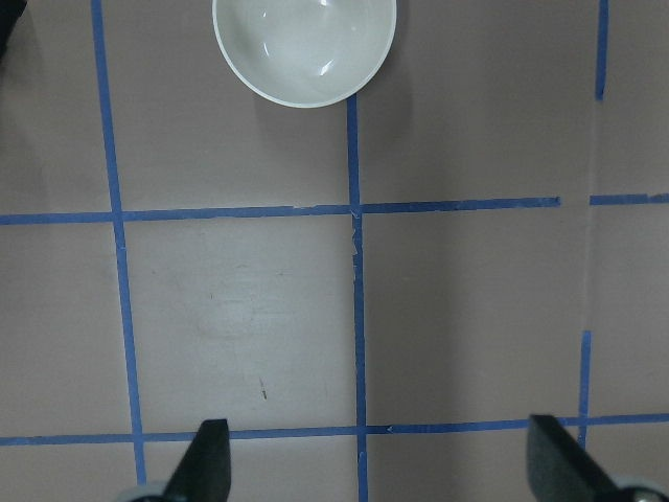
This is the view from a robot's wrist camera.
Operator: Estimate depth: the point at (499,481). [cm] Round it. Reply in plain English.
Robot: In camera coordinates, the point at (499,481) has a depth of 54cm.
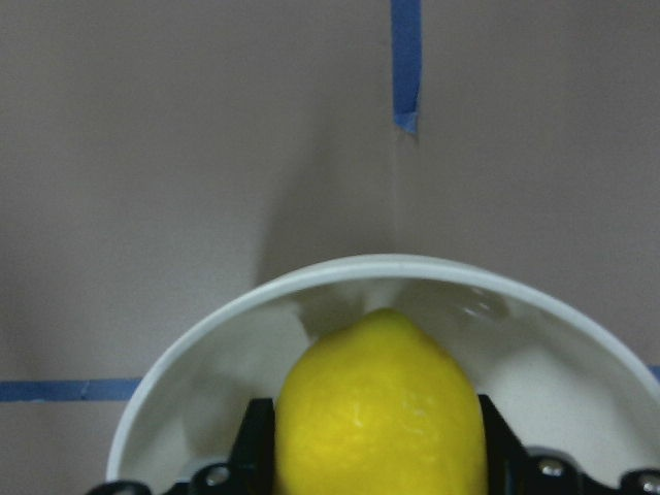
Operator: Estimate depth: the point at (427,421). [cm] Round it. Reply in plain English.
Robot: In camera coordinates, the point at (427,421) has a depth of 13cm.
